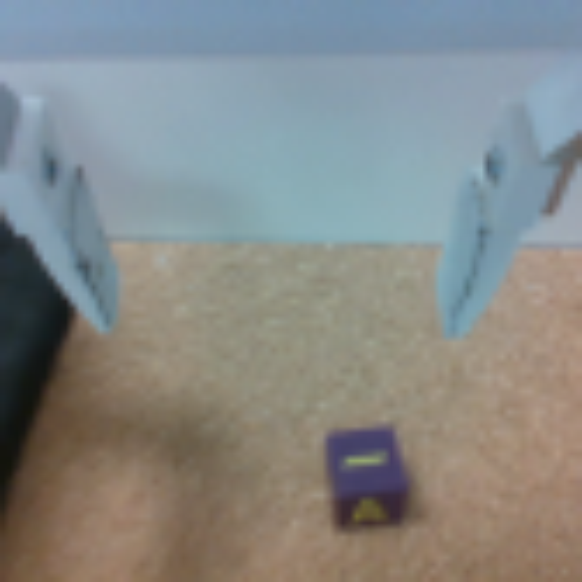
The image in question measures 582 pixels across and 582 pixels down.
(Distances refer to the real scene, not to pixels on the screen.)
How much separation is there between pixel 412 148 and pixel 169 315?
0.604 feet

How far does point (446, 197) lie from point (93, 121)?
23.2 centimetres

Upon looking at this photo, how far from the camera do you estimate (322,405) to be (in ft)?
1.329

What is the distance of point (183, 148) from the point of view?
0.470 m

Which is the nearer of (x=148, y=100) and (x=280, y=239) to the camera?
(x=148, y=100)

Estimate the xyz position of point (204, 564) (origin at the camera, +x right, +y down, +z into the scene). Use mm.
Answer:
(-44, 129, 347)

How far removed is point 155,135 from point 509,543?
1.029 ft

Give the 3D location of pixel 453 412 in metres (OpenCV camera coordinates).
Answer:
(0.085, 0.066, 0.399)

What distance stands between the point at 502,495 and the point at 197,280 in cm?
22.6

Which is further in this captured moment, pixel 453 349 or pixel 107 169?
pixel 107 169

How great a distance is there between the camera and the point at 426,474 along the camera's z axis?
14.76 inches

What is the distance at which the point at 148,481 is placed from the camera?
37.7 cm

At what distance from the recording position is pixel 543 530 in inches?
13.90

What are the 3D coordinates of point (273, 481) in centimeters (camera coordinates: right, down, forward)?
(-1.3, 9.8, 37.5)

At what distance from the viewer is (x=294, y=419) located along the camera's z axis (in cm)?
40.0

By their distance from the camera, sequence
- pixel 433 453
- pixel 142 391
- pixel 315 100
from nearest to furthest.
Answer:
pixel 433 453
pixel 142 391
pixel 315 100

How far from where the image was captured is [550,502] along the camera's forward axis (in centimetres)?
36.2

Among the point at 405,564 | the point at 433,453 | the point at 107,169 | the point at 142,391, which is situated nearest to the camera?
the point at 405,564

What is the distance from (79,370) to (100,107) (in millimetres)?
165

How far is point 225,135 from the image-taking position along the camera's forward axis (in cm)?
46.1

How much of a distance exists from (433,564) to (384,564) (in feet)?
0.074

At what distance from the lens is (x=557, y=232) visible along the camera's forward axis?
477 millimetres

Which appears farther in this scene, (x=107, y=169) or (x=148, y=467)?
(x=107, y=169)
